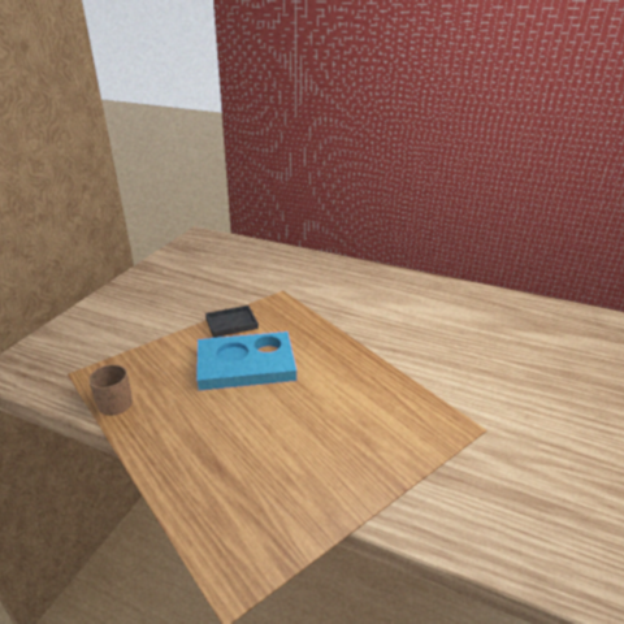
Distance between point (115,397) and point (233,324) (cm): 22
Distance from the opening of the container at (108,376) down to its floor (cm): 4
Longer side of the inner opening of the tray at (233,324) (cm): 6
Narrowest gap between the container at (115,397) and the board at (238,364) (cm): 8
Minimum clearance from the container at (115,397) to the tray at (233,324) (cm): 15
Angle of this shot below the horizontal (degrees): 33
